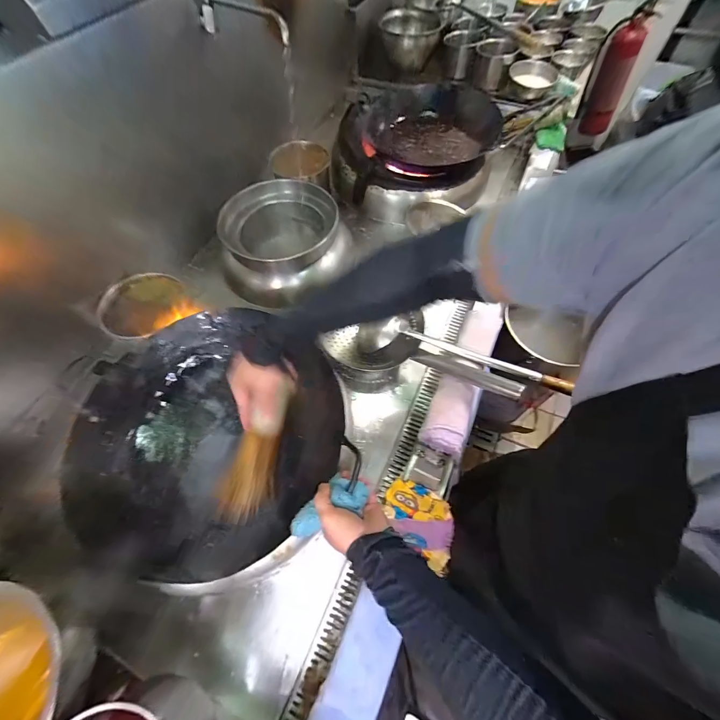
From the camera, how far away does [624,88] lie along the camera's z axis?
1650 millimetres

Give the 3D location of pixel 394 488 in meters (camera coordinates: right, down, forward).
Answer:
(0.065, 0.243, 0.585)

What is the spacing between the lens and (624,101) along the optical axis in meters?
1.68

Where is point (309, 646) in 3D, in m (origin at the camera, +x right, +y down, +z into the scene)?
(-0.088, 0.502, 0.543)

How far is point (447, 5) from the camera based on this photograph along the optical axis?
1392 millimetres

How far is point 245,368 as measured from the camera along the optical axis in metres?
0.41

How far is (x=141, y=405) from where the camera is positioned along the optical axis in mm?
587

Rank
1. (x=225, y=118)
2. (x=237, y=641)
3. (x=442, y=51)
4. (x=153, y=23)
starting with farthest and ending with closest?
(x=442, y=51) → (x=225, y=118) → (x=153, y=23) → (x=237, y=641)

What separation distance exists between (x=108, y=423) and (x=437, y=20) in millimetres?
1971

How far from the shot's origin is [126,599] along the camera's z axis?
55.6cm

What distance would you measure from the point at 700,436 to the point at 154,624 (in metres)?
0.79

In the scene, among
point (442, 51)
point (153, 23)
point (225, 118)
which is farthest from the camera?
point (442, 51)

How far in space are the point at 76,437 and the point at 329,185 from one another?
37.56 inches

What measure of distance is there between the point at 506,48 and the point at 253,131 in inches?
41.44

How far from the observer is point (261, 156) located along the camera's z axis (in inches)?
41.60

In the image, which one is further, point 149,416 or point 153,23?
point 153,23

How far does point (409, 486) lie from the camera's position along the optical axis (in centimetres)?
57.3

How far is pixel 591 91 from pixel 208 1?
5.837 feet

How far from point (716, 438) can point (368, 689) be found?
1.898ft

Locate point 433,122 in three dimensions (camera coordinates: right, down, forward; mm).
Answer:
(256, -823, 1075)

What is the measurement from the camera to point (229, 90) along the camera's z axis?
866mm

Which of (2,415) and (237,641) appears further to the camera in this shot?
(2,415)
